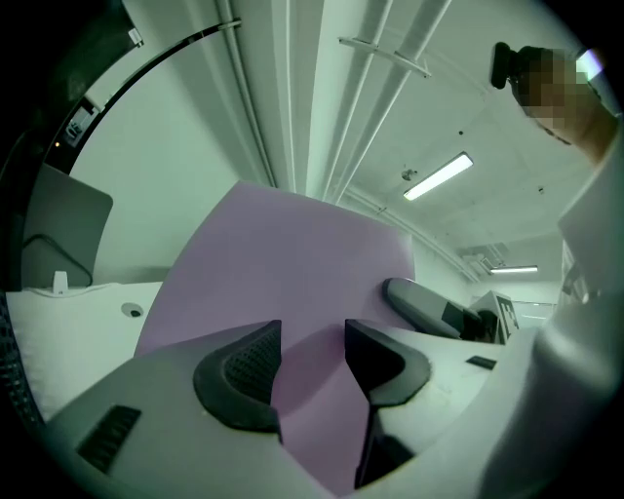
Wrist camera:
<question>For the log: distance between the point at 387,287 and the point at 264,289?
[1] 0.066 metres [2] 0.103 metres [3] 0.042 metres</question>
<answer>2</answer>
<question>Measure the point at 240,169 to the point at 244,288, straight line.
[1] 2.398 metres [2] 1.144 metres [3] 3.472 metres [4] 1.656 metres</question>
<answer>2</answer>
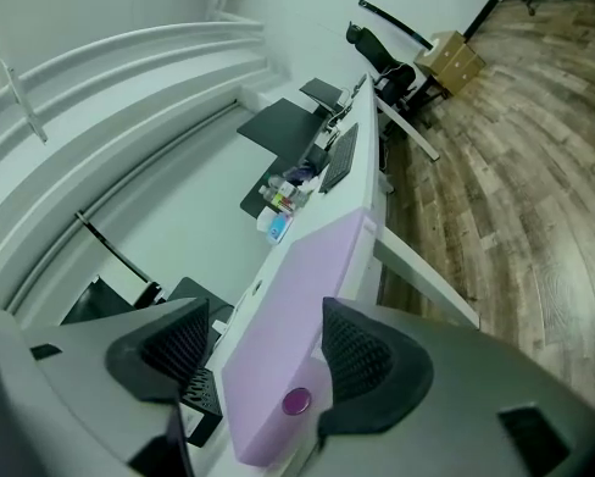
<question>For the log: distance between the point at 115,115 and the point at 252,365?
[1] 0.675 metres [2] 1.428 metres</question>
<answer>2</answer>
<question>Measure the point at 404,127 to the point at 140,278, straight line.
[1] 1.942 metres [2] 1.223 metres</question>
<answer>1</answer>
